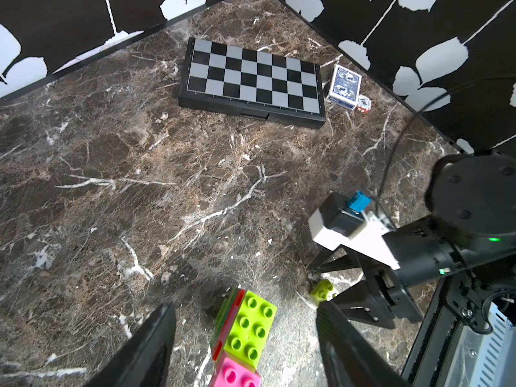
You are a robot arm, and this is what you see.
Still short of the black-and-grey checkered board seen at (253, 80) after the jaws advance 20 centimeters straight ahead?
yep
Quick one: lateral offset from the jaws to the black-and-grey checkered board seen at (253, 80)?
right by 2.3 centimeters
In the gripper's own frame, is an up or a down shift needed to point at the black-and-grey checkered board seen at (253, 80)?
up
